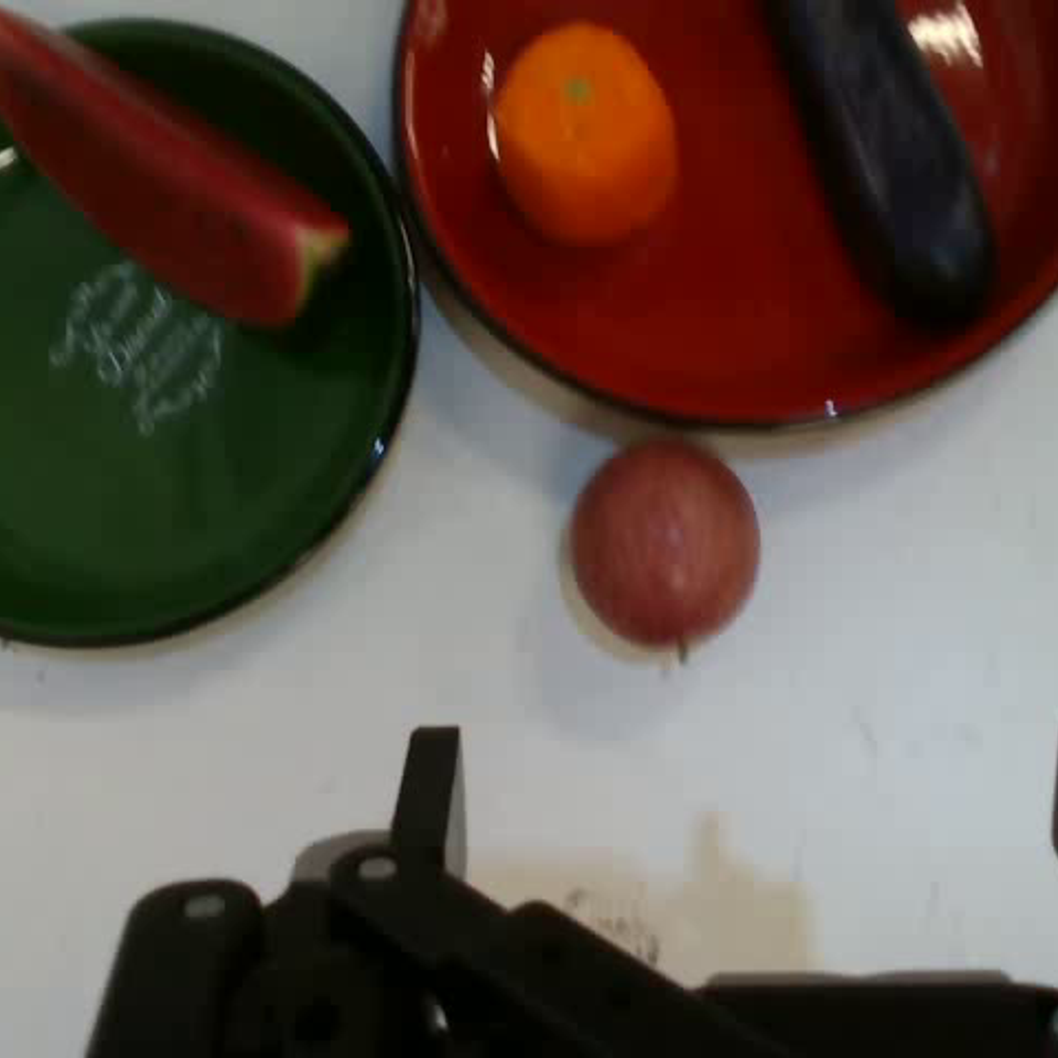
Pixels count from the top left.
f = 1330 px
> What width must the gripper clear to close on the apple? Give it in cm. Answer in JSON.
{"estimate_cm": 6.2}
